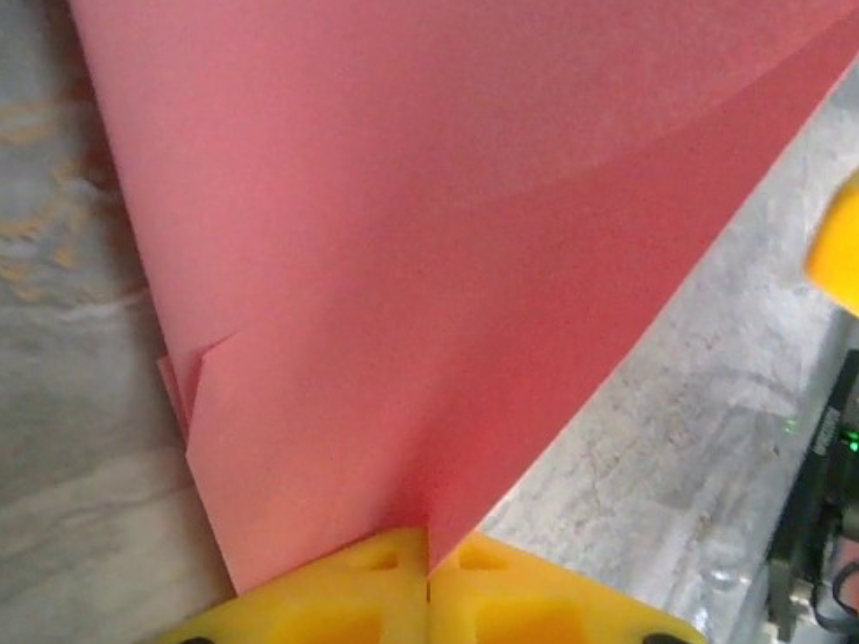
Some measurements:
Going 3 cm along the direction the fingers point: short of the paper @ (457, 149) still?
no

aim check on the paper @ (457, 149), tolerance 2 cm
no

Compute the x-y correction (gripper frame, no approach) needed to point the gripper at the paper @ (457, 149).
0.4 cm right and 5.4 cm up

